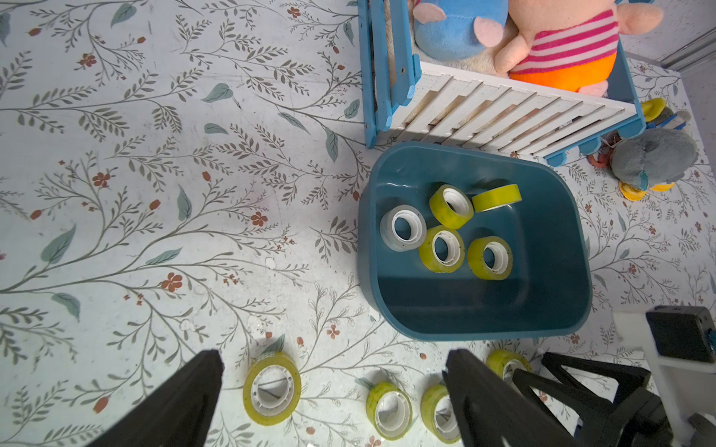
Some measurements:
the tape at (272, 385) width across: 5 centimeters
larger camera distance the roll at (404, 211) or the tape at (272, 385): The roll
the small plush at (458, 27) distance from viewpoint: 24 centimeters
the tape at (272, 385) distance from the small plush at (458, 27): 36 centimeters
